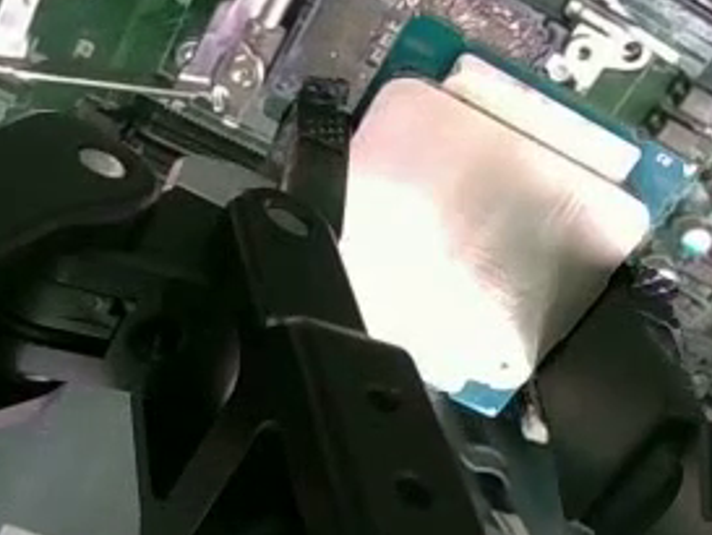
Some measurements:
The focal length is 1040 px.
- the point at (165, 100) range from camera: 27.1 centimeters.
- the point at (562, 32) range from camera: 25.2 centimeters.
- the point at (564, 95) range from camera: 14.1 centimeters.
